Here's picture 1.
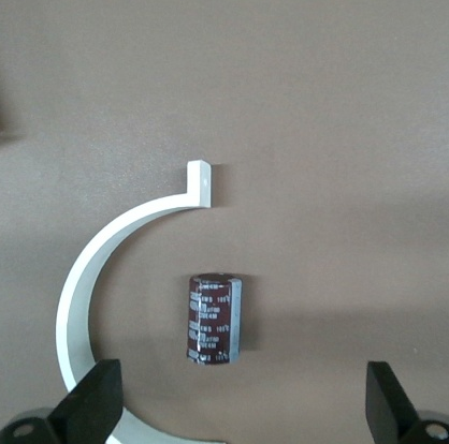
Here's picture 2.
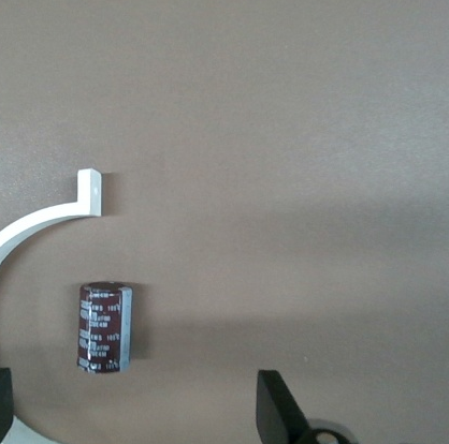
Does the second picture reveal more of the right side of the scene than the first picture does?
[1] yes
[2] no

1

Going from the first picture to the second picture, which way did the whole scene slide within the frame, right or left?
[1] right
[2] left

2

